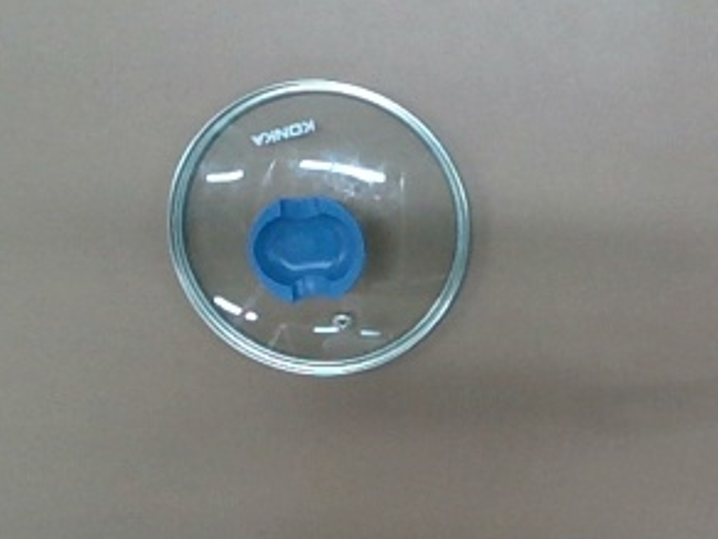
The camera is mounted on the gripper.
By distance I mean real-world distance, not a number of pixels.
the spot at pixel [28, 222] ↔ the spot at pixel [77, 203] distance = 32 millimetres
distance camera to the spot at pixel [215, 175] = 557 millimetres
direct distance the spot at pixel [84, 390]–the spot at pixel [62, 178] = 128 millimetres
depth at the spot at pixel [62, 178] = 570 millimetres
